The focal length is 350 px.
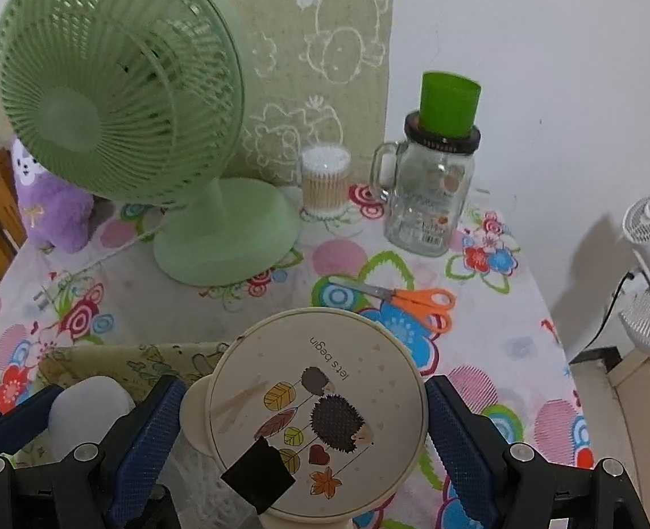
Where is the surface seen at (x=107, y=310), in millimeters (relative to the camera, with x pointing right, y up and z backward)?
(-234, -47, -324)

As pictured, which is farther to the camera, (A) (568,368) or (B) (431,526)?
(A) (568,368)

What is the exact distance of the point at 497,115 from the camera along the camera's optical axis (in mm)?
404

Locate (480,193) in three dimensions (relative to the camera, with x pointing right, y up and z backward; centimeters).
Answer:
(22.5, 10.4, -46.6)

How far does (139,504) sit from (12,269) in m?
0.520

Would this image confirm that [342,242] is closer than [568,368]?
No

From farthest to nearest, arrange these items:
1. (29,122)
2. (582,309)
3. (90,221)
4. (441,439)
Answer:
1. (582,309)
2. (90,221)
3. (29,122)
4. (441,439)

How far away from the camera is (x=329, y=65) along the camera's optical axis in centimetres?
36.1

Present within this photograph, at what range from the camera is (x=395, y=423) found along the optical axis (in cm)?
10.4

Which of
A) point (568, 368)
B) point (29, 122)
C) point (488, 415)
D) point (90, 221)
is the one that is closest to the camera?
point (29, 122)

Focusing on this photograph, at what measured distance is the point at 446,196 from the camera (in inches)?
12.15

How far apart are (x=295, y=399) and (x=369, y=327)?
0.118 feet

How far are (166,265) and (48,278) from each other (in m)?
0.187

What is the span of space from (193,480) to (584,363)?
1.421 meters

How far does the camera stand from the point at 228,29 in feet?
0.503

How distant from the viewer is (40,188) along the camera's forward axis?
32.3 cm

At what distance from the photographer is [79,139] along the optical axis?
17.6cm

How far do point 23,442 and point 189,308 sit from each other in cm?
22.9

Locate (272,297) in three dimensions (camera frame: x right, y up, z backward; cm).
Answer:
(-5.1, -3.2, -33.9)

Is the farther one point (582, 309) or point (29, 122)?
point (582, 309)

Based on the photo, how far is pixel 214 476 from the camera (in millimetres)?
180

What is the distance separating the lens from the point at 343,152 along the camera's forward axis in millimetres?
389

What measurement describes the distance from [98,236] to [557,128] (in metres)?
0.675
